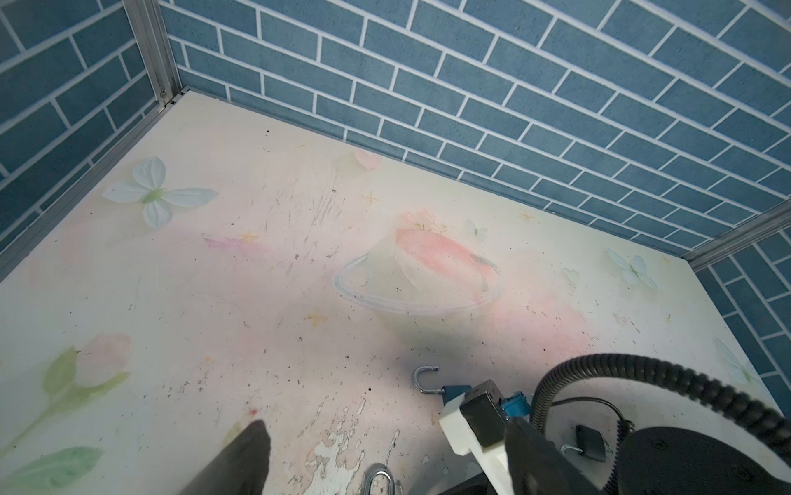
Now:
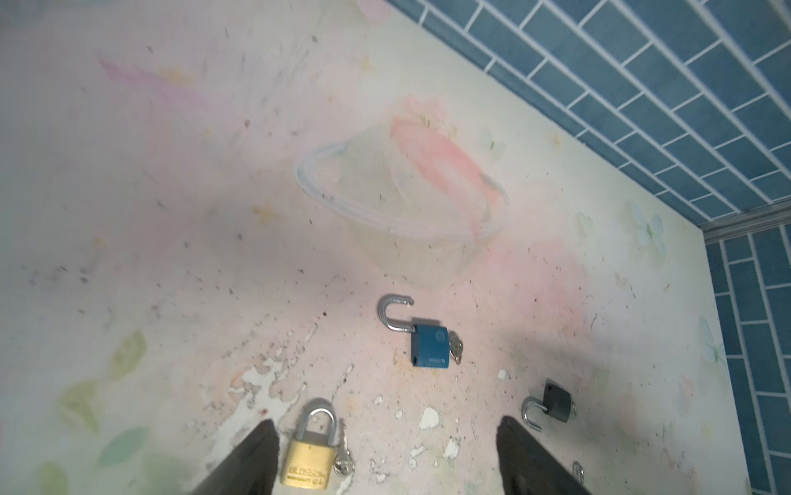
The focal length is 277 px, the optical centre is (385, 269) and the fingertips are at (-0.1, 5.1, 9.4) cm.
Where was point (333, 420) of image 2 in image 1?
[392, 482]
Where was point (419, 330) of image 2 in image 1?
[448, 391]
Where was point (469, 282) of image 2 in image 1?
[481, 343]
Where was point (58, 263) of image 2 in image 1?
[184, 379]
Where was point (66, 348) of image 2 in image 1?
[191, 443]
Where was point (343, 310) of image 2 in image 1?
[384, 384]
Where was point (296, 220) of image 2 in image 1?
[338, 318]
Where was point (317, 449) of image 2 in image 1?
out of view
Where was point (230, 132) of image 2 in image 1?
[286, 265]
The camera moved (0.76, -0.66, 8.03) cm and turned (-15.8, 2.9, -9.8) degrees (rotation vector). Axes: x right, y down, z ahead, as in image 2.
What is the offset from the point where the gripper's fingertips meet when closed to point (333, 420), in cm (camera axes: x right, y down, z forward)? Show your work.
Same point in image 1: (392, 482)
Lens distortion: small, but non-square pixels can throw off triangulation
Estimated depth ≈ 22.3 cm
Right of the camera ≈ -4.1 cm
Down from the camera ≈ 11.2 cm
Offset = (right, down, depth) - fingertips = (-4.1, 11.2, 22.3) - (-0.1, 5.1, 9.4) = (-4.0, 6.1, 12.9) cm
Would closing now pinch that exact spot? no
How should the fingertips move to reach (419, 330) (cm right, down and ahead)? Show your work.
Same point in image 1: (448, 391)
Lens distortion: small, but non-square pixels can throw off triangulation
Estimated depth ≈ 26.4 cm
Right of the camera ≈ 3.3 cm
Down from the camera ≈ 5.4 cm
Offset = (right, down, depth) - fingertips = (3.3, 5.4, 26.4) - (-0.1, 5.1, 9.4) = (3.4, 0.3, 17.0) cm
Would closing now pinch that exact spot? no
